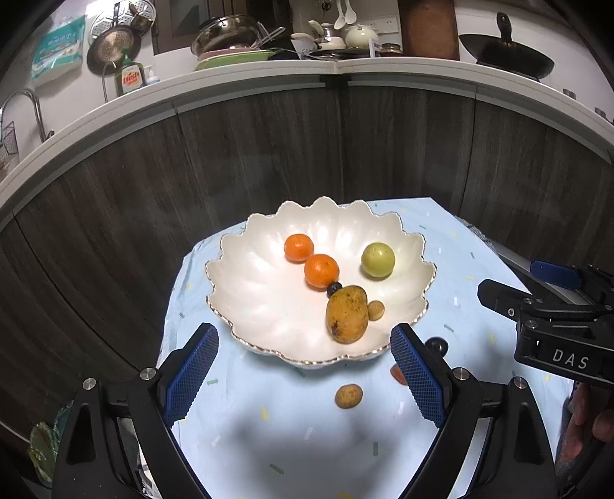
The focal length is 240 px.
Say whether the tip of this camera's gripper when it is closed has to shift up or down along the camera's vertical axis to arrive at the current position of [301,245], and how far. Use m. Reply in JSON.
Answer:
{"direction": "up", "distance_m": 0.057}

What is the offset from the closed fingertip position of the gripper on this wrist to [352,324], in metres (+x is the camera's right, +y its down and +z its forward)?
(0.050, 0.032, 0.104)

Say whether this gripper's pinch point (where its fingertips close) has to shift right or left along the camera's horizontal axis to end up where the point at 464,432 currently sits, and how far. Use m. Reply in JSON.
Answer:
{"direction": "right", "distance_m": 0.046}

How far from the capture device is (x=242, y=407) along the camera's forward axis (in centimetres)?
20.8

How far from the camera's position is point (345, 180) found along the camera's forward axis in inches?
28.49

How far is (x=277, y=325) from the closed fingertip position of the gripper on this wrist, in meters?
0.159

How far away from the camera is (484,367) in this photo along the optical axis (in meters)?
0.197

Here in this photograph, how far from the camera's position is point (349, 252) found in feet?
1.210

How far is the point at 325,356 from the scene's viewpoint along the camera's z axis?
23.2 centimetres

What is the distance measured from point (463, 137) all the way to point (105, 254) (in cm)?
78.0

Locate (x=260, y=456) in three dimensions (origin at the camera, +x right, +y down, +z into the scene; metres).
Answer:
(-0.042, 0.189, 0.166)

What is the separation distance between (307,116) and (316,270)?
446 millimetres

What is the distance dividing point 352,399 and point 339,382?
0.034 m

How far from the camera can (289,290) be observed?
1.062 ft

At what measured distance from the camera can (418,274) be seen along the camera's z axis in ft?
0.878

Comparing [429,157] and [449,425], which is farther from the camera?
[429,157]

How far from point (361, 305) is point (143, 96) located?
1.557ft

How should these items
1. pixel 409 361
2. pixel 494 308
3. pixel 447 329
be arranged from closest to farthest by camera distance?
pixel 409 361
pixel 494 308
pixel 447 329

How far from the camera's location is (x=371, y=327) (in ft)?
0.857

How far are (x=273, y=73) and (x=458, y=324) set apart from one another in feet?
1.885

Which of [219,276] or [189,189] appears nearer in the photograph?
[219,276]

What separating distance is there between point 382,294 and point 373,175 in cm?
44.3

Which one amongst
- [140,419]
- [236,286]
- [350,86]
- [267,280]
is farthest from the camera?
[350,86]

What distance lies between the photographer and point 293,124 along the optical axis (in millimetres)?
515

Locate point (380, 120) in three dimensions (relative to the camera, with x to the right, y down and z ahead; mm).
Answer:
(194, -359, 504)

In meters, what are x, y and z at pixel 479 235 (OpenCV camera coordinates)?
(0.355, -0.050, 0.380)
